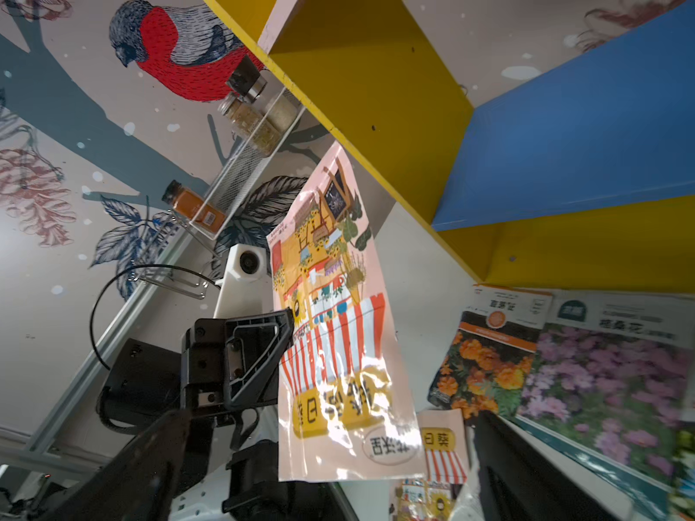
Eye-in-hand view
I'm trying to tell which is farther from the camera, the spot at pixel (511,455) or the spot at pixel (339,325). spot at pixel (339,325)
Which is further off, the spot at pixel (534,33) or the spot at pixel (481,245)? spot at pixel (534,33)
Distance of the spot at pixel (442,330) from camera < 350 millimetres? Nope.
Is the spot at pixel (276,74) less than 200 millimetres away from where the picture was taken? Nope.
Is the spot at pixel (53,215) more than 300 millimetres from where the picture was taken? Yep.
Estimate the real-world distance between the spot at pixel (339,325) and the spot at pixel (442,330). Measure in millimetres. Number only. 336
